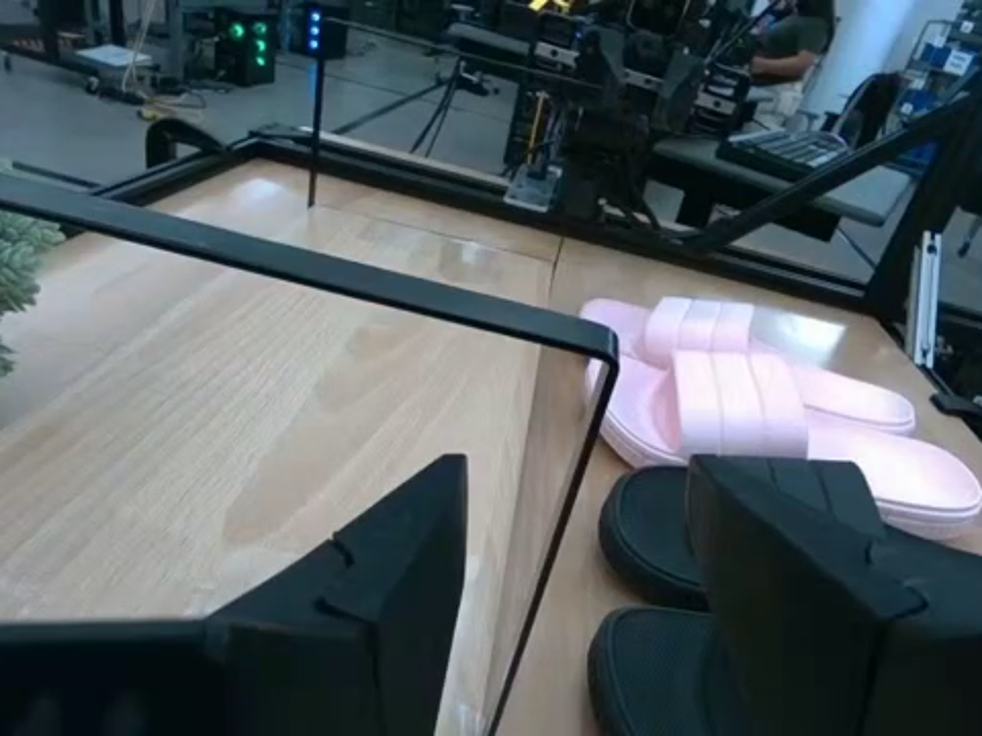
Counting only the direction the gripper points, the pink slide at (x=704, y=326) is ahead of the jaw tips by 35.6 centimetres.
Compared with the fingertips, the pink slide at (x=704, y=326) sits off to the side by 11.6 centimetres right.
